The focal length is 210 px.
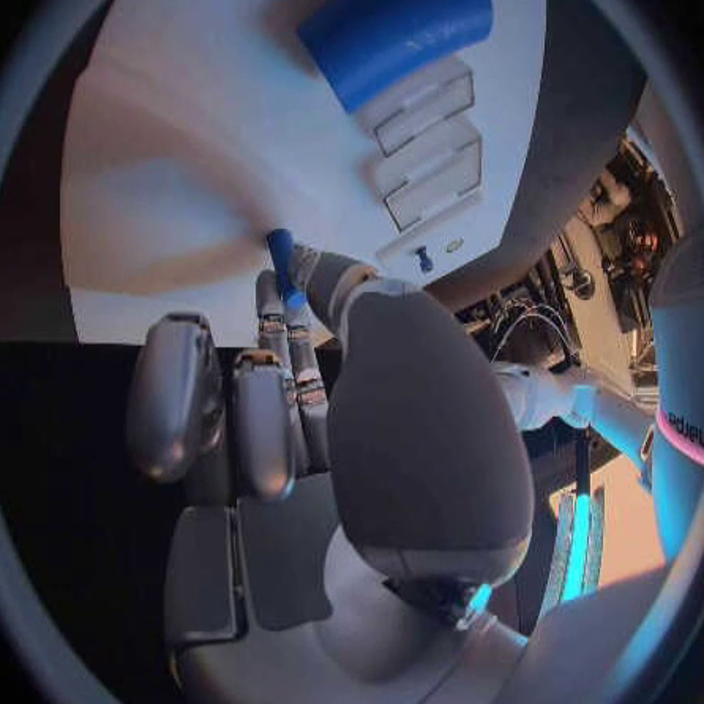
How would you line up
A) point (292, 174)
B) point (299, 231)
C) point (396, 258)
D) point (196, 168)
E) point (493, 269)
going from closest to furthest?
point (196, 168) < point (292, 174) < point (299, 231) < point (396, 258) < point (493, 269)

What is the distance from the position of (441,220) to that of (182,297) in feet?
0.765

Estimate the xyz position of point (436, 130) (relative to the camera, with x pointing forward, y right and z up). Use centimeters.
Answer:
(8.3, 4.5, 9.3)

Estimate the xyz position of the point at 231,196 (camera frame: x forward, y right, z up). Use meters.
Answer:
(0.092, -0.065, 0.068)

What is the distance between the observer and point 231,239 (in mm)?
117

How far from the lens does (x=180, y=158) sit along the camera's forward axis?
0.198 ft

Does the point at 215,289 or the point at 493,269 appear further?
the point at 493,269

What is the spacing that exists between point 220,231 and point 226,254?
0.81 inches

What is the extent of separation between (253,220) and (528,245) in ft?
1.531

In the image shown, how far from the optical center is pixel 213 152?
0.067m

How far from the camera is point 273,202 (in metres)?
0.108

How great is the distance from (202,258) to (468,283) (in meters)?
0.463

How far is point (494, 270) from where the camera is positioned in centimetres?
39.4

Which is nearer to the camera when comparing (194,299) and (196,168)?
(196,168)

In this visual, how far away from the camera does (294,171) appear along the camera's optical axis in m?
0.096

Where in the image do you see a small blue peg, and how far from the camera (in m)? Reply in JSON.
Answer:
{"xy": [280, 256], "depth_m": 0.117}

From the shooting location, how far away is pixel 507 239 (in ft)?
0.874

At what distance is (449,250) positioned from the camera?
0.752 ft
